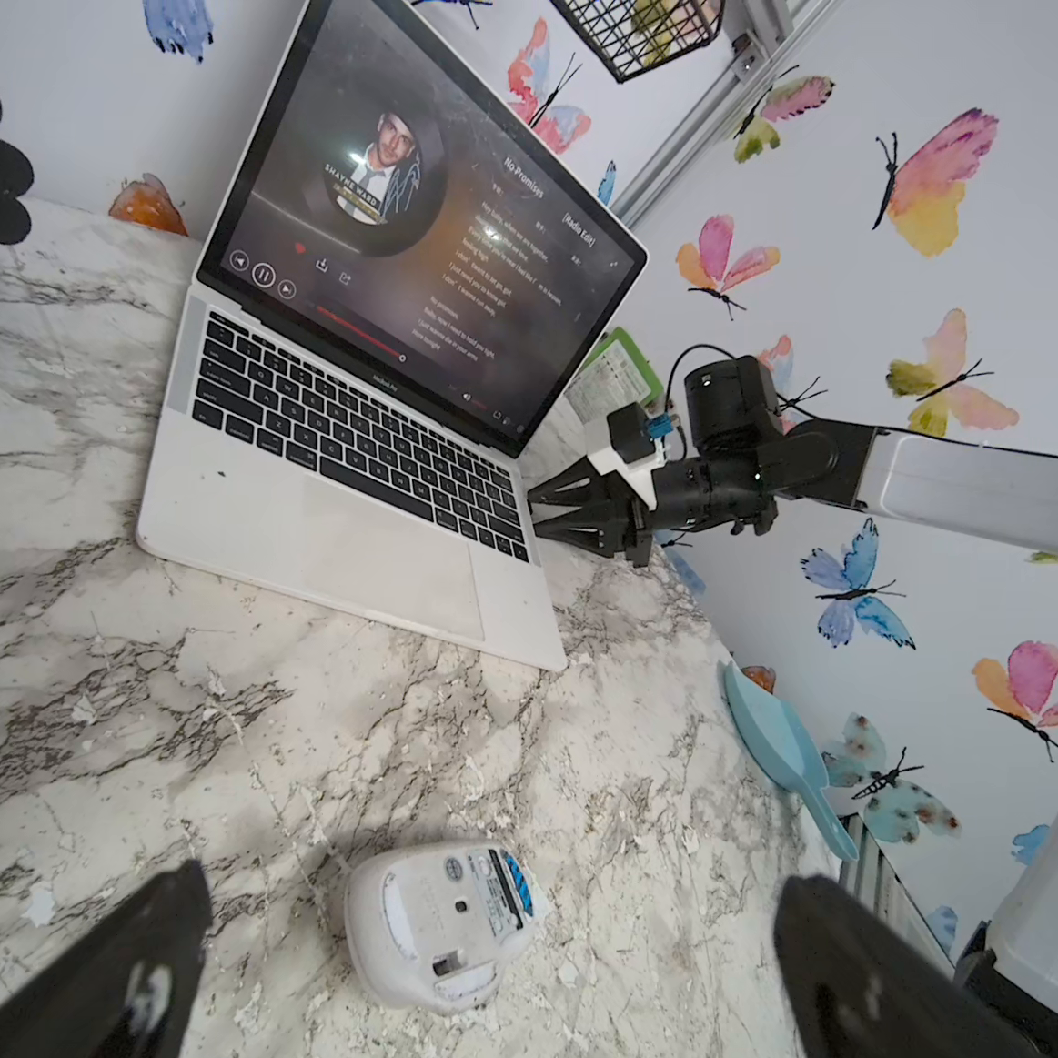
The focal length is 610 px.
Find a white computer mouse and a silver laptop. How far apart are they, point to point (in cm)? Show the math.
White computer mouse: pixel (442, 907), depth ≈ 27.3 cm
Silver laptop: pixel (418, 270), depth ≈ 45.4 cm
Gap in the image plane ≈ 34.7 cm
Depth gap = 45.4 − 27.3 = 18.1 cm
Distance = √(gap in the image plane² + depth gap²) = √(34.7² + 18.1²) = 39.1 cm
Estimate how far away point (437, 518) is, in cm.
46.7
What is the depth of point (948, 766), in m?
0.685
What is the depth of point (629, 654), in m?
0.576
